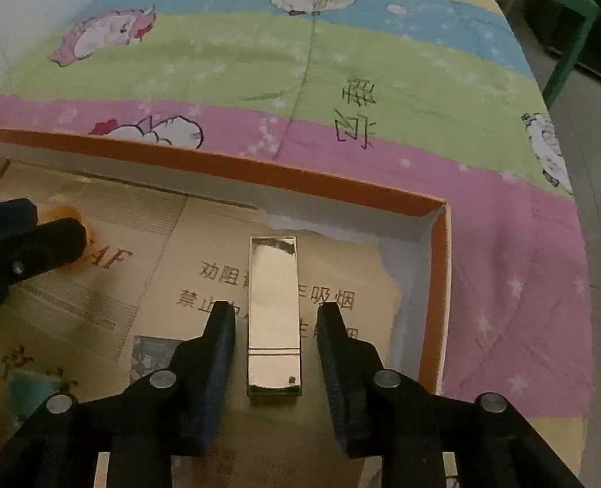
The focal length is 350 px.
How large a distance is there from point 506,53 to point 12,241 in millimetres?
367

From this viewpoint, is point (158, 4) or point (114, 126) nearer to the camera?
point (114, 126)

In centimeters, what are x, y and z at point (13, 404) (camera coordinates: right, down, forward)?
(-11.5, 6.9, 9.6)

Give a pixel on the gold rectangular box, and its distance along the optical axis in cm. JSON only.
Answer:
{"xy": [274, 315], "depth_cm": 11.9}

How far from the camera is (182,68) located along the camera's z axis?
0.21 meters

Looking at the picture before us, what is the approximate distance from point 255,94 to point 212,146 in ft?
0.16

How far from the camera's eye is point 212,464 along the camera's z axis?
0.355ft

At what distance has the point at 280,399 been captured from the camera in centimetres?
12.1

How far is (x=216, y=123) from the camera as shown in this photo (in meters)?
0.19

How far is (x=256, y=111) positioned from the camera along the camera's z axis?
19.1 cm

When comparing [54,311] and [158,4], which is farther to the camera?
[158,4]

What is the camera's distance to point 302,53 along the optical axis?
221mm

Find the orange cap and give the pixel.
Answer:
(72, 212)

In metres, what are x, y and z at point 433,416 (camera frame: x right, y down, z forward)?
(0.030, 0.039, 0.069)

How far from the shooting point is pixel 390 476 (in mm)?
54

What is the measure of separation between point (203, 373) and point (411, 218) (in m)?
0.10

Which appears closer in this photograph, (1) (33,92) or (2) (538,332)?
(2) (538,332)

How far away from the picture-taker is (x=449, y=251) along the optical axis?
0.12 m

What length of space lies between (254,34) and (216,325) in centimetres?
22.5
